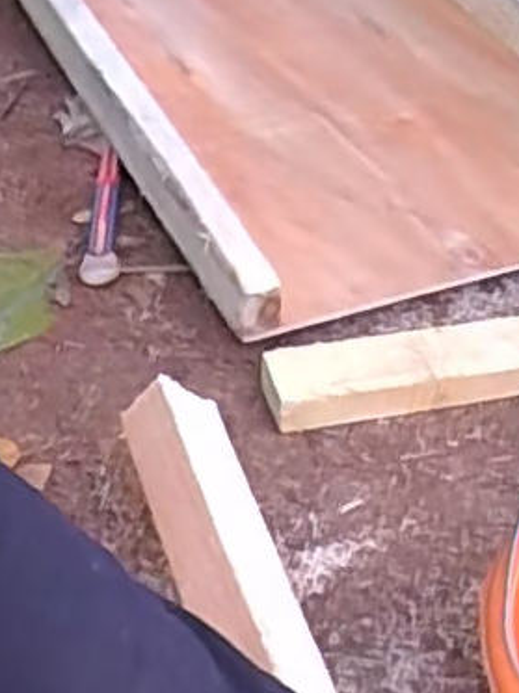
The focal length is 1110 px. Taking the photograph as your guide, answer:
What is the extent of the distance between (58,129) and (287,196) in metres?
0.28

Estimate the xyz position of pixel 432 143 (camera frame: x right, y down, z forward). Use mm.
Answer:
(167, -195, 1086)

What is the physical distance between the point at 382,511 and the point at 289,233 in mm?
275

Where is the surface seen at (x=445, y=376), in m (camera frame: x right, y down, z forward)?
(0.141, 0.023, 0.851)

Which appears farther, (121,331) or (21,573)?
(121,331)

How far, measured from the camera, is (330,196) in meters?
1.01

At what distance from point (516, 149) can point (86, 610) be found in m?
0.83

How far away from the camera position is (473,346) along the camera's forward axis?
34.09 inches

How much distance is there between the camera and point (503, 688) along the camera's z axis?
515 millimetres

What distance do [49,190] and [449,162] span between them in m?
0.38

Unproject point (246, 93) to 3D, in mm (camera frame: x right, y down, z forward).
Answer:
(-14, -254, 1128)

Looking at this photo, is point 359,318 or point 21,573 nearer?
point 21,573

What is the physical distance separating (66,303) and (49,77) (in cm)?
33.6

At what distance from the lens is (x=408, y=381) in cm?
84.5

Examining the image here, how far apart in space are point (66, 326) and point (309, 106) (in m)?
0.36

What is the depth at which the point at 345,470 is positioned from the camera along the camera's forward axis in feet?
2.69

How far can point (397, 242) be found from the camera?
38.11 inches

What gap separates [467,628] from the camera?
723 mm

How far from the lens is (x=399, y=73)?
3.834 ft

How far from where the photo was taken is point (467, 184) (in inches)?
40.62
